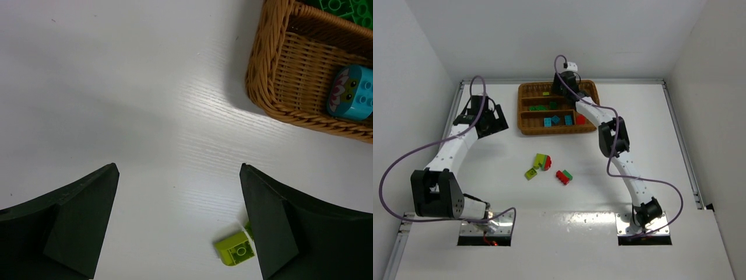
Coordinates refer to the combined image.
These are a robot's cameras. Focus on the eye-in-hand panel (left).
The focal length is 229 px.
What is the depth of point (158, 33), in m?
0.253
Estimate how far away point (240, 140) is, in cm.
29.8
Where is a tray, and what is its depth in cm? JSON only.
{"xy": [274, 75], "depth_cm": 22.2}
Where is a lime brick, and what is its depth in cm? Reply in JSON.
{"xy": [235, 252], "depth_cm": 32.1}
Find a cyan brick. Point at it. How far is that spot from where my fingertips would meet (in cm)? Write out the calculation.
Where the fingertips would meet: pixel (178, 169), depth ≈ 14.9 cm
Cyan brick: pixel (352, 93), depth ≈ 26.1 cm
Ahead = object depth - fingertip depth = 26.1 - 14.9 = 11.2 cm
Right of the fingertips ≈ 19.6 cm
Down from the fingertips ≈ -7.2 cm
Distance = sqrt(ahead^2 + right^2 + down^2) = sqrt(11.2^2 + 19.6^2 + (-7.2)^2) = 23.7 cm
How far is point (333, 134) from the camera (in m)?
0.250
